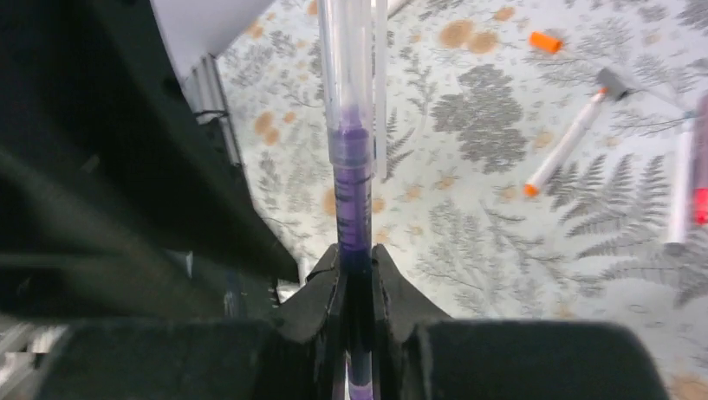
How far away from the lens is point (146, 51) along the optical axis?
0.13 metres

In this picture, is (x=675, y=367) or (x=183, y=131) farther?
(x=675, y=367)

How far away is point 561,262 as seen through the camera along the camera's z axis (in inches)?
11.47

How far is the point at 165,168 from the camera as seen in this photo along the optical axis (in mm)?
132

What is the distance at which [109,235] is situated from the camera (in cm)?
9.9

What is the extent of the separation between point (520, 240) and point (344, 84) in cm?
27.5

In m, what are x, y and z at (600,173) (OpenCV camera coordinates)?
(0.201, -0.022, 0.299)

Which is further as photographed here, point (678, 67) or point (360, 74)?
point (678, 67)

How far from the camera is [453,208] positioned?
1.172 ft

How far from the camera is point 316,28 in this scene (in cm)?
59.1

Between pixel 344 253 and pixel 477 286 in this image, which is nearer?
pixel 344 253

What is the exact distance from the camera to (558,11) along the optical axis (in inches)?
14.64

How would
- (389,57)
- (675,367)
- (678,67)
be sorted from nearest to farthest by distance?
1. (675,367)
2. (678,67)
3. (389,57)

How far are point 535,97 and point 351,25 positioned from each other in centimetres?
32.8

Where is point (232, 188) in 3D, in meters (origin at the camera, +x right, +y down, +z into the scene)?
(-0.042, -0.004, 0.129)

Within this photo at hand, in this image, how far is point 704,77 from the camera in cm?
28.4

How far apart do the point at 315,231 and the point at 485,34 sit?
29.2 centimetres

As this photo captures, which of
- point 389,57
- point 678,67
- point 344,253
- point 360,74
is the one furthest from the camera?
point 389,57

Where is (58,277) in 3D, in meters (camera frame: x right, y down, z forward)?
(-0.087, 0.023, 0.111)

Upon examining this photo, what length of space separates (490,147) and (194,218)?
0.30 meters

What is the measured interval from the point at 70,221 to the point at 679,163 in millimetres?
354

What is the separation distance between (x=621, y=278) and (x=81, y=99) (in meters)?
0.33

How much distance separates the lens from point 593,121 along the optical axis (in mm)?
316
